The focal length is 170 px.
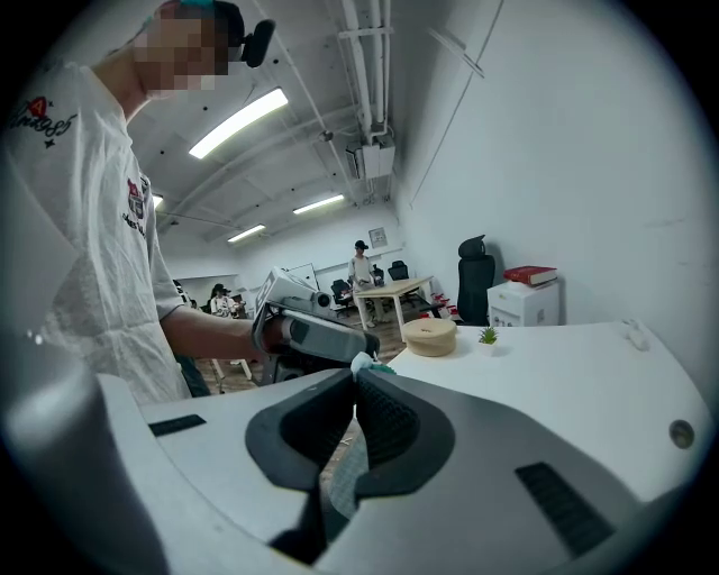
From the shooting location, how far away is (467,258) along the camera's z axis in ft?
4.230

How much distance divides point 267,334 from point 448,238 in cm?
227.7

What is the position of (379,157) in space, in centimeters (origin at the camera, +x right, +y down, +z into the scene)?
(39.6, -218.8, 251.5)

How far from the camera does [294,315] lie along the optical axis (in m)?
0.160

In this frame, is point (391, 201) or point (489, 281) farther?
point (391, 201)

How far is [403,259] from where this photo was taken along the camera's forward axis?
5.273 meters

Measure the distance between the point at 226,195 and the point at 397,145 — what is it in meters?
3.886

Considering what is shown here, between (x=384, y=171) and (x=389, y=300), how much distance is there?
3.278 metres

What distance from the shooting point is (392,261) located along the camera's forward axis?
17.499ft

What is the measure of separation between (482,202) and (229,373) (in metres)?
4.147

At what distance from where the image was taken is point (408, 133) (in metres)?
2.002

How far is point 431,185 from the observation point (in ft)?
6.389

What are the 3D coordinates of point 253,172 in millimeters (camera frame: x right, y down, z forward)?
(-2084, -2264, 2741)

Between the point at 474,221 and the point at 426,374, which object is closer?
the point at 426,374

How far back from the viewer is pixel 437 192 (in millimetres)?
1866

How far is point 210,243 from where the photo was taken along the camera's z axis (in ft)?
14.473

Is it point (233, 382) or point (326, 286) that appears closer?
point (233, 382)
